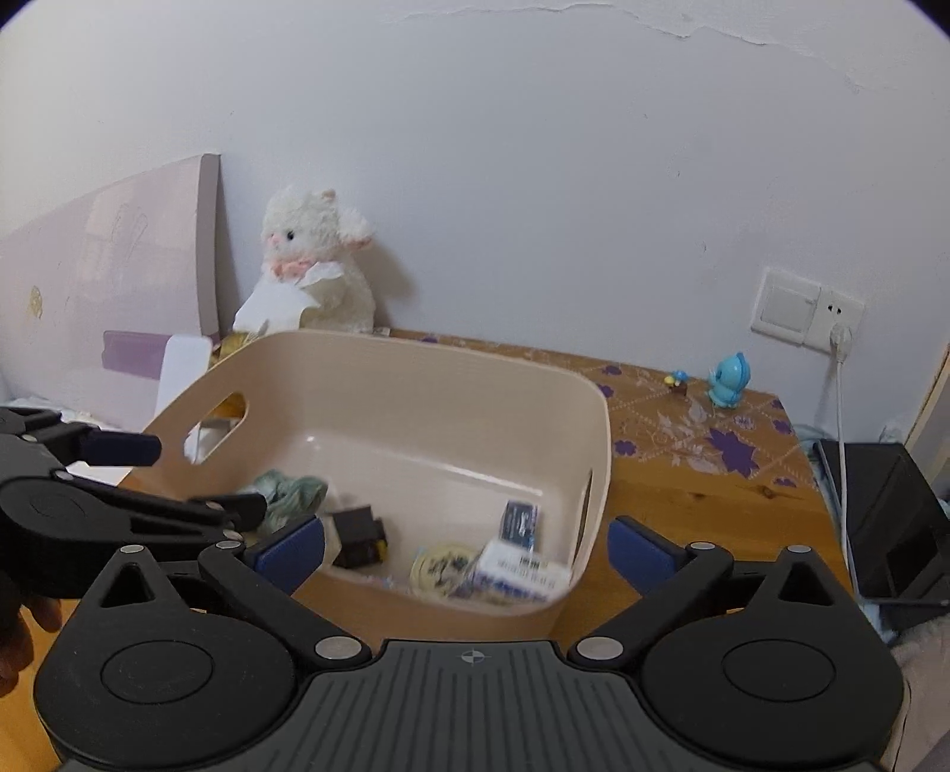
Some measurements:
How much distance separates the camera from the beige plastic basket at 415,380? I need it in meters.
Depth: 0.360 meters.

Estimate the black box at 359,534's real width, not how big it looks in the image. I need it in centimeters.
I'd put it at 3.3 centimeters.

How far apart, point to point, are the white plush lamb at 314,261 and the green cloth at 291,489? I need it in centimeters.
Estimated: 30.4 centimeters.

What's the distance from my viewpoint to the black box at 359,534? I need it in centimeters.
Roughly 30.1 centimeters.

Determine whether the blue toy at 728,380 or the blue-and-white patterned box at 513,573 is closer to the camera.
The blue-and-white patterned box, by the look of it.

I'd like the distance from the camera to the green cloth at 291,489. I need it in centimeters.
Roughly 31.3 centimeters from the viewpoint.

